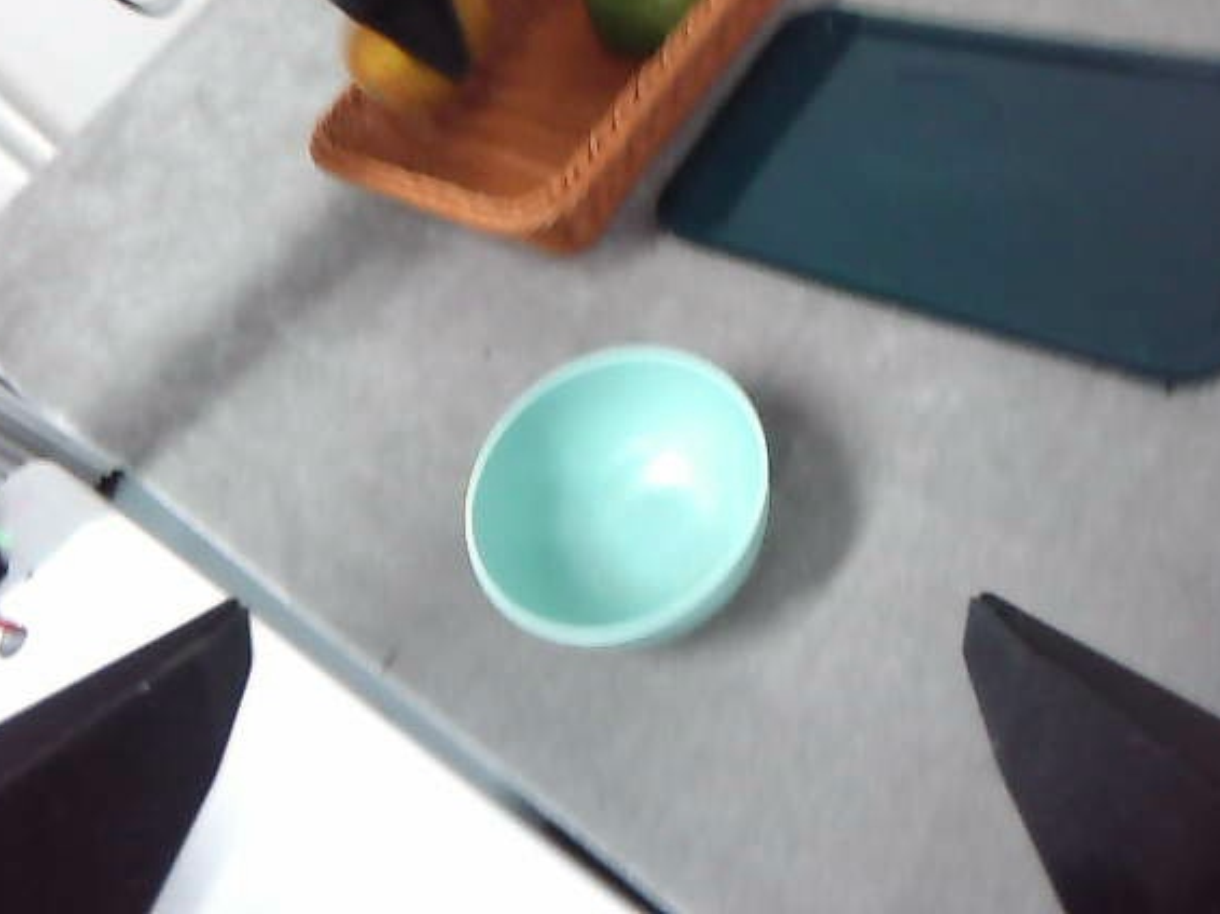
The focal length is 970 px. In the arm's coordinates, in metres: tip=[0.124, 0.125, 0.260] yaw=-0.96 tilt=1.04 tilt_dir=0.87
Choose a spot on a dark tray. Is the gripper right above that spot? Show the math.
Dark tray: at (979, 182)
Going straight down, the gripper lands at: (909, 908)
Offset right in the picture ~ 0.081 m
Offset up in the picture ~ 0.283 m
Picture right, in the arm's axes = (cos(yaw), sin(yaw)) = (cos(-0.96), sin(-0.96)) = (0.574, -0.819)
Picture up, in the arm's axes = (-sin(yaw), cos(yaw)) = (0.819, 0.574)
Move = offset right * picture right + offset up * picture up = 0.081 * (0.574, -0.819) + 0.283 * (0.819, 0.574) = (0.278, 0.096) m
Target = tip + move = (0.124, 0.125) + (0.278, 0.096) = (0.402, 0.221) m
Distance to move = sqrt(0.278**2 + 0.096**2) = 0.294 m
Lined up (within 0.02 m)? 0.294 >= 0.02, so no
